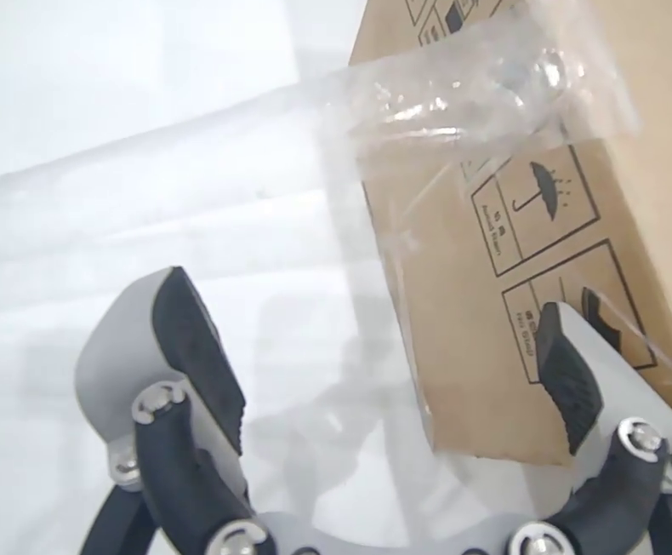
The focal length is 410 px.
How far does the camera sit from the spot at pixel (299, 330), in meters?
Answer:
0.226
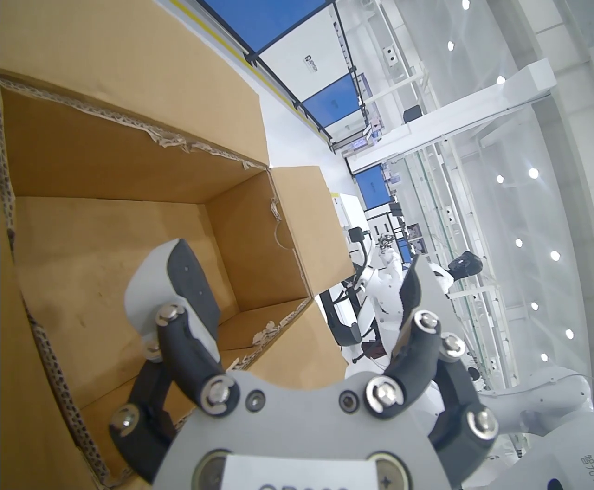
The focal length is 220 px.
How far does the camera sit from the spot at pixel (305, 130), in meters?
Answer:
3.831
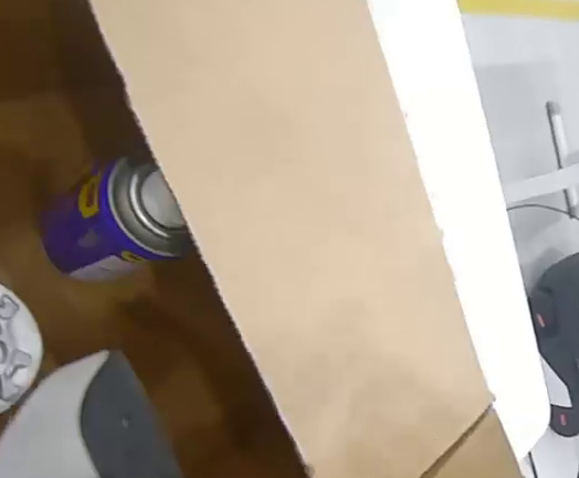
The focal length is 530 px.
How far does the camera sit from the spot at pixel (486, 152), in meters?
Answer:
0.611
